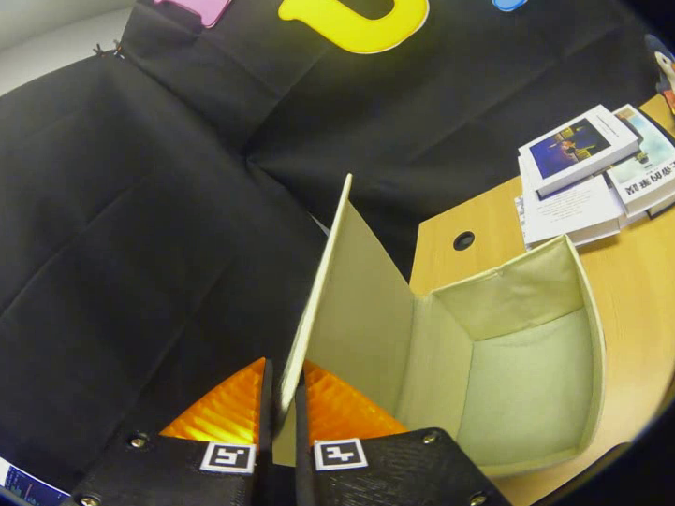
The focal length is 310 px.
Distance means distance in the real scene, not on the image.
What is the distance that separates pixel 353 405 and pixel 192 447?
6.0cm

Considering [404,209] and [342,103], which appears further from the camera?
[404,209]

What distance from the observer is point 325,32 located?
56.3 centimetres

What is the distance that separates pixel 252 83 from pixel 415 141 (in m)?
0.489

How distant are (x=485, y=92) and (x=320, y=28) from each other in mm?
432

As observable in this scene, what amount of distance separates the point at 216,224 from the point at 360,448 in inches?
31.31

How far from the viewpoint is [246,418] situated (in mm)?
87

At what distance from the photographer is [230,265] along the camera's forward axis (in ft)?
2.550

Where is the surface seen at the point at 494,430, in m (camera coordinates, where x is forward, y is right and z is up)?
(0.305, 0.227, -0.273)

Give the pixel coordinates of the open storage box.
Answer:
(589,331)

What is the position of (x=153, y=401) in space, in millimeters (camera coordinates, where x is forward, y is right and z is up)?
(527, -396, -400)

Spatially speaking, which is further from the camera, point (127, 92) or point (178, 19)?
point (127, 92)

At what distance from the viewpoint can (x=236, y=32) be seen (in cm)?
59.4

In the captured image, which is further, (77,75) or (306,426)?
(77,75)

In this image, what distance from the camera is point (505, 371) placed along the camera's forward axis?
0.370 meters

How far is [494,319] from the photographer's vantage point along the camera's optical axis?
39.5 centimetres

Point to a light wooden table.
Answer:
(649, 285)

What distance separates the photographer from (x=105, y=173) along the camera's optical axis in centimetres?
58.7

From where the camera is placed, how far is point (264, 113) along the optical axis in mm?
791
